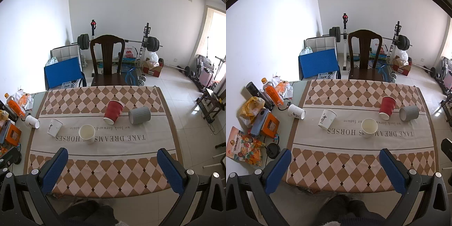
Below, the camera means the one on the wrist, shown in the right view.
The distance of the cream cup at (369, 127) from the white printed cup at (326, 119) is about 8.1 inches.
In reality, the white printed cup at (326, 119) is 2.5 inches wide.
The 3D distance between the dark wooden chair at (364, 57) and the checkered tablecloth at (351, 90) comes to 32.0 inches.
